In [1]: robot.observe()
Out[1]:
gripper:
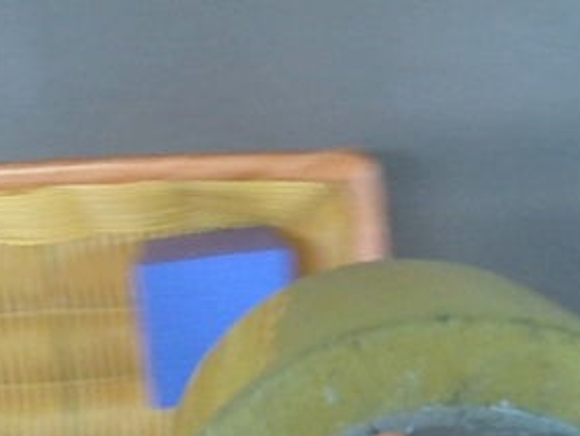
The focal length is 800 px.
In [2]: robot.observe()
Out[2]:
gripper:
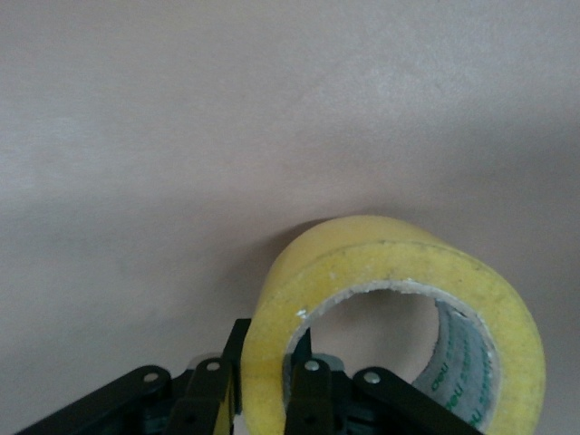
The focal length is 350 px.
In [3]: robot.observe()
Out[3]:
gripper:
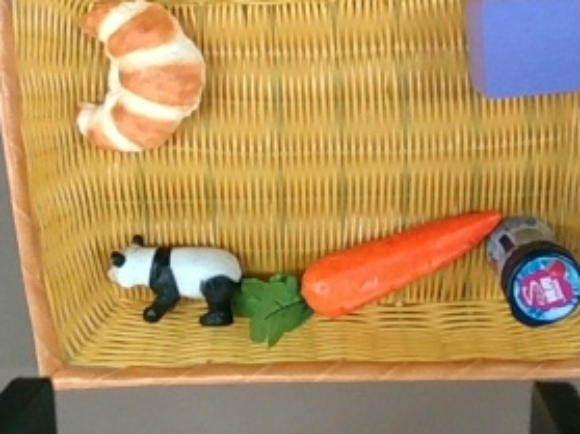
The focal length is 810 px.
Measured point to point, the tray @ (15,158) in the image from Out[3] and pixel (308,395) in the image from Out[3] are 26.8 centimetres apart.
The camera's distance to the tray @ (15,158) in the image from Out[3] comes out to 50.9 centimetres.
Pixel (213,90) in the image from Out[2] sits 16.8 centimetres from the camera.
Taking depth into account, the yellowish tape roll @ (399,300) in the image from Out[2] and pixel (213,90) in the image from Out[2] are 14.7 centimetres apart.
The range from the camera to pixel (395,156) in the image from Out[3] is 55.3 centimetres.
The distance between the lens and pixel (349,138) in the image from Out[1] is 37.8 centimetres.
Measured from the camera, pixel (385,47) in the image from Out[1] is 37.6 centimetres away.
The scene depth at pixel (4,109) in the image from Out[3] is 50.1 centimetres.
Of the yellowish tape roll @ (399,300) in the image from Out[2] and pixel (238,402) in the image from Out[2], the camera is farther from the yellowish tape roll @ (399,300) in the image from Out[2].
